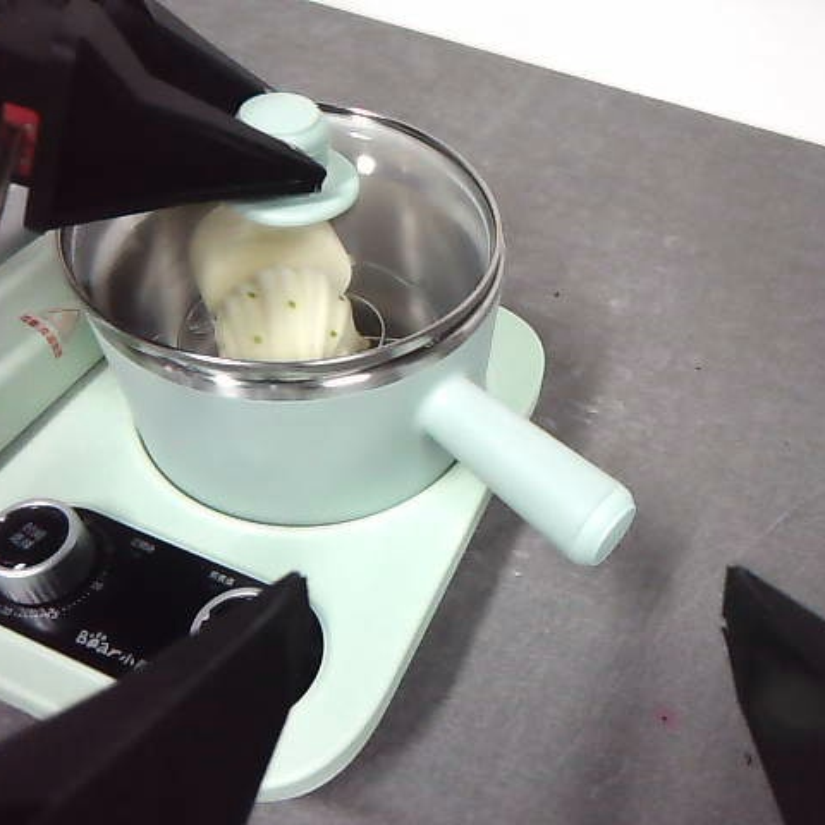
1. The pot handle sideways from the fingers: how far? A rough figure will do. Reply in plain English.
For the fingers to line up with the pot handle, the hand should shift 0.01 m to the right.
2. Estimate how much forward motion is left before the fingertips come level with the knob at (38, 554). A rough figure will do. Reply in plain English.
Looking down the gripper's axis, the fingertips are behind the knob at (38, 554) by 0.13 m.
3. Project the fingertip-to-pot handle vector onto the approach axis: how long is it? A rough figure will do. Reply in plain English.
Counting only the direction the gripper points, the pot handle is ahead of the jaw tips by 0.13 m.
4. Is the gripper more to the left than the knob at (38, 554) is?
no
